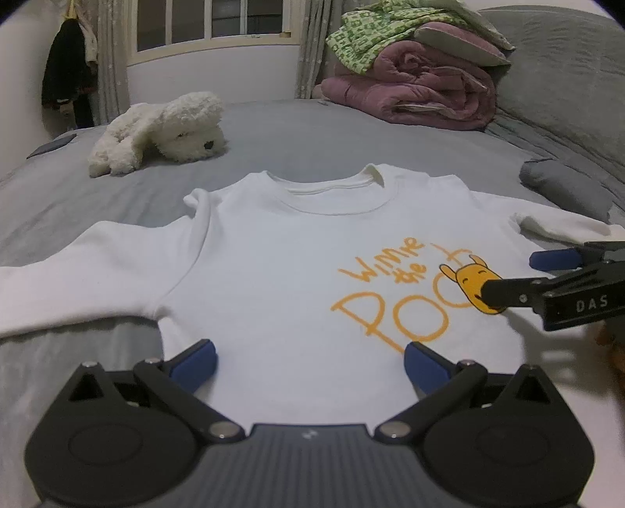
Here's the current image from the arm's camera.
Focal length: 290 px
Work out how far pixel (165, 123) is from the camera's viewpoint.

about 37.2 centimetres

Work out which of pixel (484, 65) and pixel (181, 59) is closer to the camera.

pixel (484, 65)

Along the viewing direction, how far away is pixel (348, 37)?

about 86.3 centimetres

Checking: how far is pixel (547, 264) from my camera right now?

about 20.5 centimetres

Does pixel (127, 59) or pixel (412, 273) sit farther from the camera?

pixel (127, 59)

What distance is there between pixel (484, 65) and pixel (348, 37)?

about 54.2 centimetres

